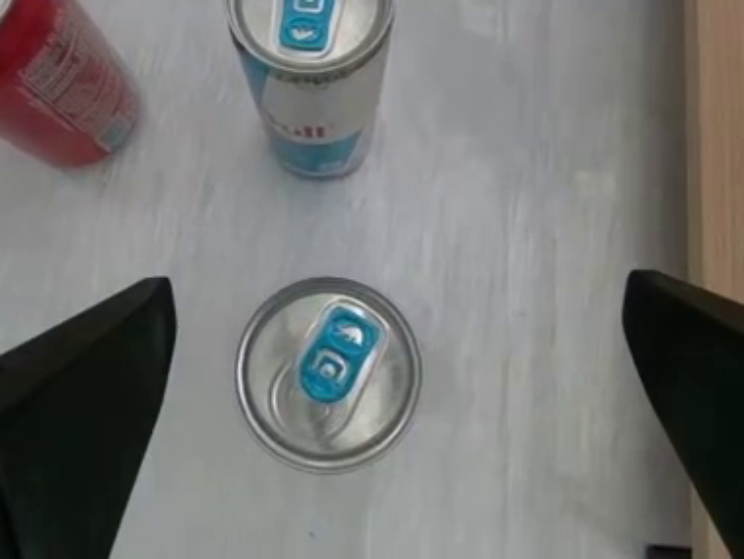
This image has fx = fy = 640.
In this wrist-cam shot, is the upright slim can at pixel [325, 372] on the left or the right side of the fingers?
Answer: left
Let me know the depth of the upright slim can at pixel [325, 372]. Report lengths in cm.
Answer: 17
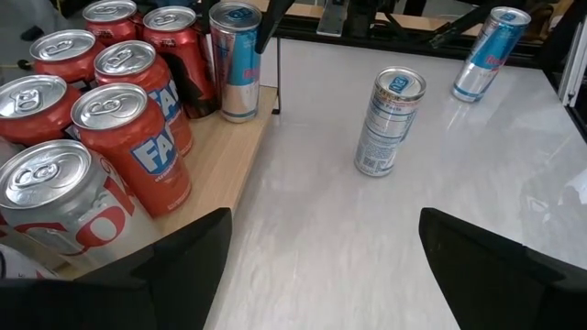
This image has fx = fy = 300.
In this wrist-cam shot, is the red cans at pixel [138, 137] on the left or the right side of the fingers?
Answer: left
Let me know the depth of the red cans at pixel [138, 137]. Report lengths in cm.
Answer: 22
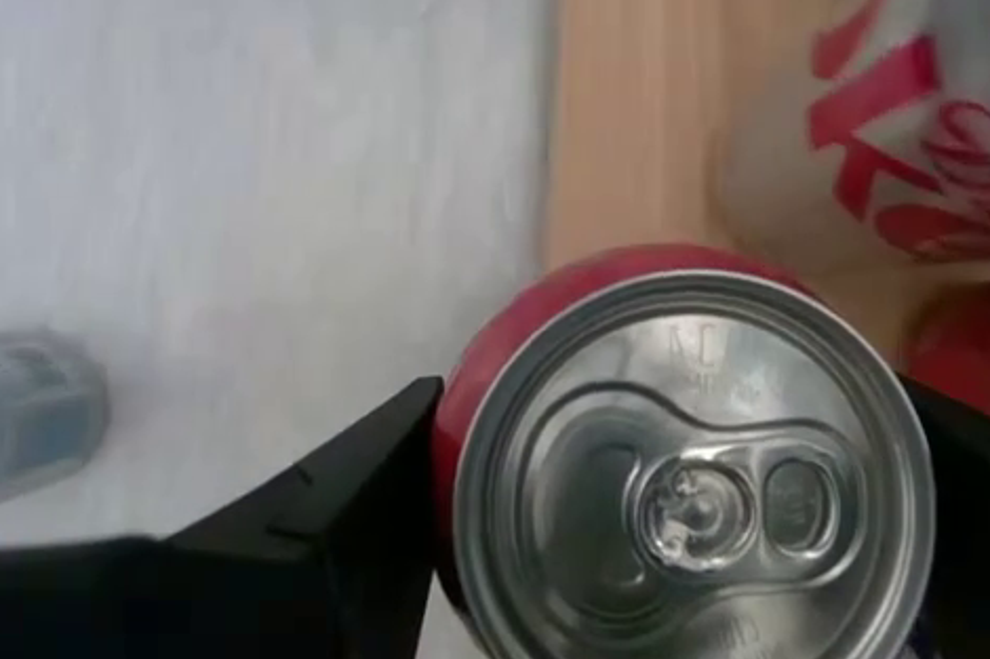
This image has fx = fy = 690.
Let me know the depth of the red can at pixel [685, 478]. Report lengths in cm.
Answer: 8
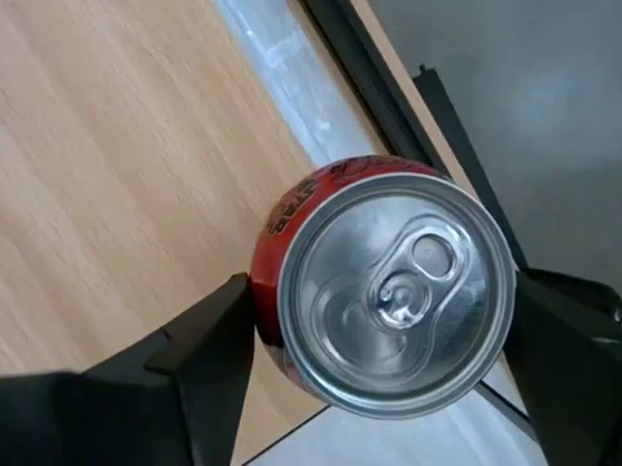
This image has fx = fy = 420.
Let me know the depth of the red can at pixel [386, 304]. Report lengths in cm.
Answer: 10
